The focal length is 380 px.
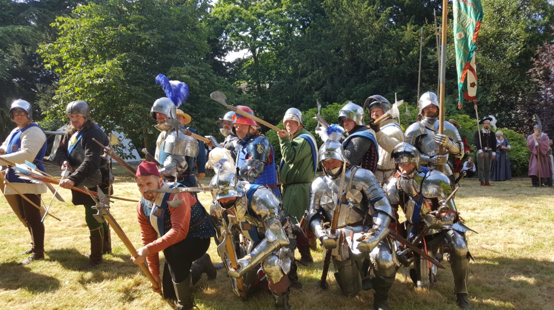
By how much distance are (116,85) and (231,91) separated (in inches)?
218

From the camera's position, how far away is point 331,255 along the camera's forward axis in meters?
3.46

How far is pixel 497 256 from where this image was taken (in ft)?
15.6

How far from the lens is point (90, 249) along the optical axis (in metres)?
5.29

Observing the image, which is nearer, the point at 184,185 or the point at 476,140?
the point at 184,185

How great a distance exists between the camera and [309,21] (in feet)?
80.6

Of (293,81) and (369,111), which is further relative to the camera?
(293,81)

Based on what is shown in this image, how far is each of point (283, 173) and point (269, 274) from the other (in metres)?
1.62

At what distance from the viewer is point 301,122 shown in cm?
457

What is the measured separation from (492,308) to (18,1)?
25.4 m

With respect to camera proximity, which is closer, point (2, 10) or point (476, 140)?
point (476, 140)

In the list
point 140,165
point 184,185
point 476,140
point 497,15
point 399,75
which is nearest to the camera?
point 140,165

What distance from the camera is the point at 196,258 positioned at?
330cm

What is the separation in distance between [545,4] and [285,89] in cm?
1257

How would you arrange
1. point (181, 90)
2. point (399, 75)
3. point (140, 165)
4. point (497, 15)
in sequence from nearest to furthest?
point (140, 165)
point (181, 90)
point (497, 15)
point (399, 75)

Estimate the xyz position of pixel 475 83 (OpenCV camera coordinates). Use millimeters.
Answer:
(2198, -788, 4172)

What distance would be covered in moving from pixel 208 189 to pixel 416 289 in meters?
2.31

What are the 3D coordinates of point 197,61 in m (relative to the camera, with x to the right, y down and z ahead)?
(-3.46, -4.06, 16.33)

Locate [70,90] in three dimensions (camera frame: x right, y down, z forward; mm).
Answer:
(-7596, -2382, 13836)

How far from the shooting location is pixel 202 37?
1745 centimetres

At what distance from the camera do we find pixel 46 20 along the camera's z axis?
20.4 meters

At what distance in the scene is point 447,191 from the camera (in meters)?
3.36

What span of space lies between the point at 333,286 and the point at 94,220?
2.82 metres
